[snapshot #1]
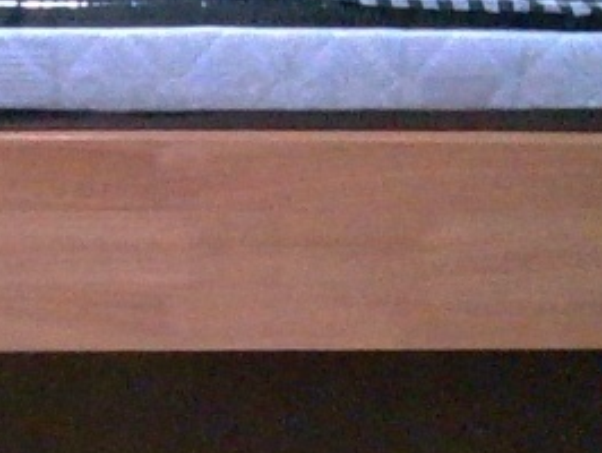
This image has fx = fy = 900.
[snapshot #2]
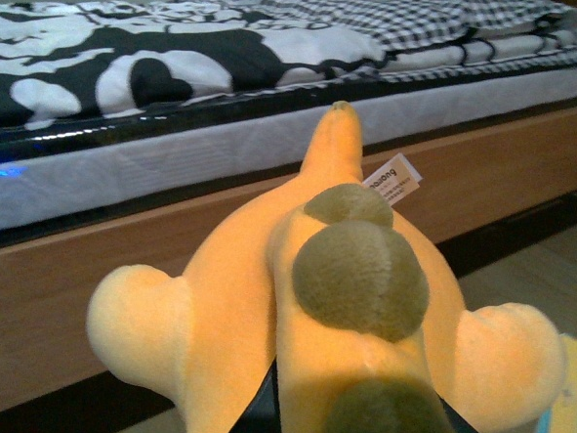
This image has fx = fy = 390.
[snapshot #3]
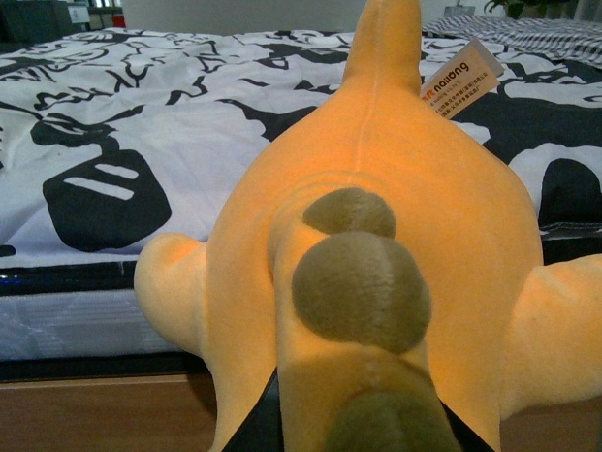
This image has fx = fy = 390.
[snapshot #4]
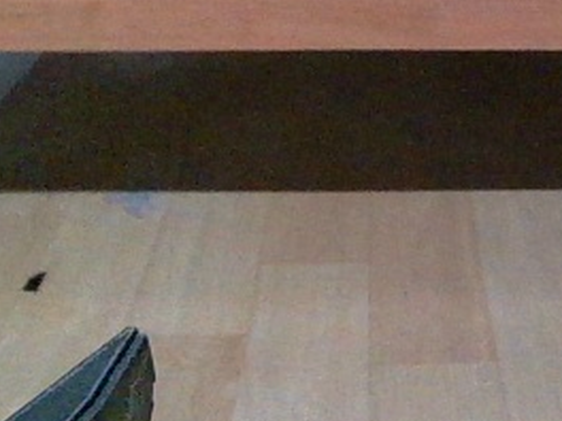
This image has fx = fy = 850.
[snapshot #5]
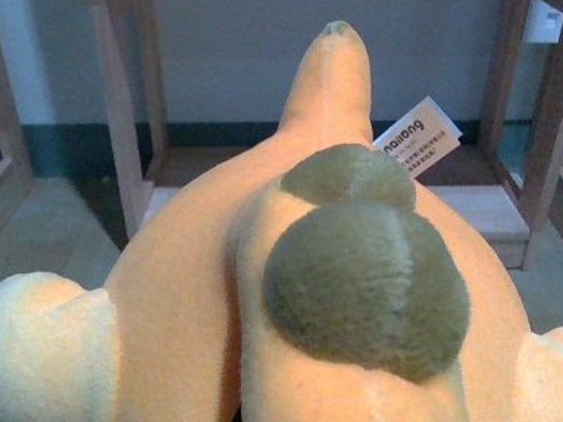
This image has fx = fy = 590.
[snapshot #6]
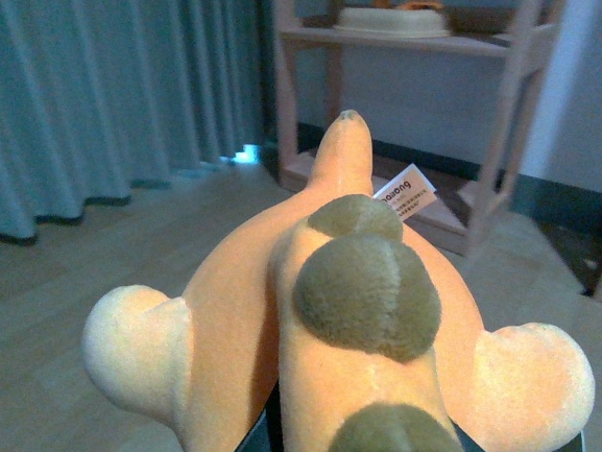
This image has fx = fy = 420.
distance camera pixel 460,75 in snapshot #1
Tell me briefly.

68.4 cm from the camera.

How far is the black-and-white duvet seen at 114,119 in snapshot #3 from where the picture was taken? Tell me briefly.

38.8 cm from the camera.

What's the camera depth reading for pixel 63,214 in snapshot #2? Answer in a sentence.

That's 32.5 cm.

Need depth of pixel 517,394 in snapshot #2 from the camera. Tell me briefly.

Maybe 13.0 cm.

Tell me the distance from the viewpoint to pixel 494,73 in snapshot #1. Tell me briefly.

Somewhere near 68.8 cm.

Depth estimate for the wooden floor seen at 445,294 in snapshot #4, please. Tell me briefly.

Depth: 95.5 cm.

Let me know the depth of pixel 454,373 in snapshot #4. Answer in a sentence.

The camera is 85.7 cm from pixel 454,373 in snapshot #4.

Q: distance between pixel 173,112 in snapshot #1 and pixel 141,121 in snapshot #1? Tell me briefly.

Roughly 2.4 cm.

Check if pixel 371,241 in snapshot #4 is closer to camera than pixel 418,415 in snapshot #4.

no

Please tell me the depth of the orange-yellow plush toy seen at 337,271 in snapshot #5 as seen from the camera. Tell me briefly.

Around 6.8 cm.

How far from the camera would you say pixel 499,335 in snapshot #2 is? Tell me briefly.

Around 13.7 cm.

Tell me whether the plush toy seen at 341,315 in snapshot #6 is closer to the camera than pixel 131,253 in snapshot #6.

yes

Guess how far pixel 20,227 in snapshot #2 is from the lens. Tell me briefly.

Somewhere near 31.8 cm.

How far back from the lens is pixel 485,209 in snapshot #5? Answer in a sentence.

It's 97.0 cm away.

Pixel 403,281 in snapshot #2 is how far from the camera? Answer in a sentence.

Its depth is about 6.5 cm.

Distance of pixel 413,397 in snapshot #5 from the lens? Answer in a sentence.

I'd say 6.7 cm.

